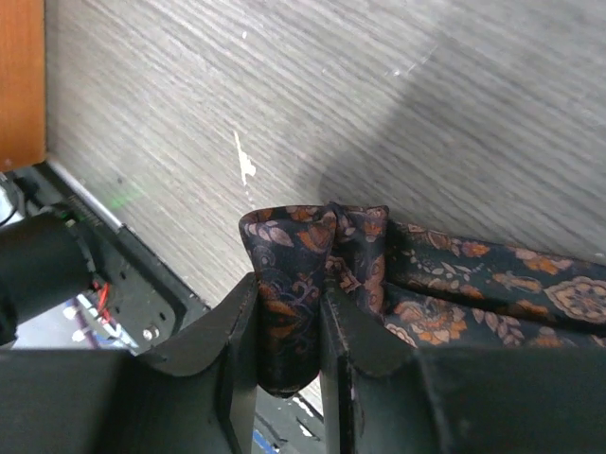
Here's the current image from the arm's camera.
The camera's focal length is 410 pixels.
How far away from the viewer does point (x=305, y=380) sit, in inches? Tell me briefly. The camera is separated from point (x=305, y=380) by 4.9 in.
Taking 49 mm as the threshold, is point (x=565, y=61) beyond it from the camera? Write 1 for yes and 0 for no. 1
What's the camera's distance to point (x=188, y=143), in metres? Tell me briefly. The depth of point (x=188, y=143) is 0.200 m.
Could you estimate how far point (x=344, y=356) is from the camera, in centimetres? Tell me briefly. From the lens, point (x=344, y=356) is about 7.6 cm away.
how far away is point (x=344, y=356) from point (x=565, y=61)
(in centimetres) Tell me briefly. distance from point (x=565, y=61) to point (x=344, y=356) is roughly 9.5 cm
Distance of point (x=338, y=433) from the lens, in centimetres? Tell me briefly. Point (x=338, y=433) sits 8.3 cm from the camera.
